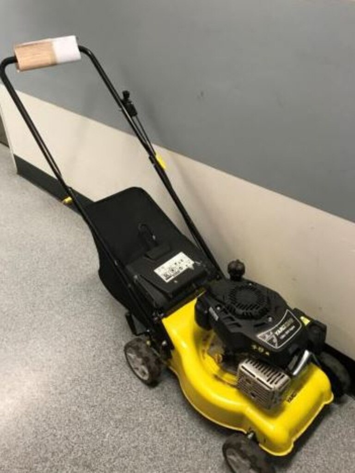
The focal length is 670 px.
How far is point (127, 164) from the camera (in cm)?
239.7
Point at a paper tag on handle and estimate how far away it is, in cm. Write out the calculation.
Position in the image: (46, 52)
Opposite edges: (16, 57), (78, 47)
Size in the image = √((78 − 16)² + (57 − 47)²) = 63 px
Real size ≈ 18.1 cm
Depth = focal length × real size ÷ size in the image = 670 × 18.1 ÷ 63 = 192.5 cm
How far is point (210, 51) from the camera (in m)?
1.829
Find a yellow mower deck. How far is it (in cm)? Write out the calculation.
Position in the image: (231, 401)
Opposite edges: (163, 321), (305, 428)
Size in the image = √((305 − 163)² + (428 − 321)²) = 178 px
Real size ≈ 47.1 cm
Depth = focal length × real size ÷ size in the image = 670 × 47.1 ÷ 178 = 177.3 cm
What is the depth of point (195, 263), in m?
1.945
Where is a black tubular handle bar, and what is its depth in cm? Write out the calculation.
Position in the image: (153, 157)
Opposite edges: (82, 45), (221, 273)
Size in the image = √((221 − 82)² + (273 − 45)²) = 267 px
Real size ≈ 81.1 cm
Depth = focal length × real size ÷ size in the image = 670 × 81.1 ÷ 267 = 203.5 cm
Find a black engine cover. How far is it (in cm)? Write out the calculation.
Position in the image: (257, 322)
Opposite edges: (198, 297), (321, 348)
Size in the image = √((321 − 198)² + (348 − 297)²) = 133 px
Real size ≈ 33.8 cm
Depth = focal length × real size ÷ size in the image = 670 × 33.8 ÷ 133 = 170.3 cm
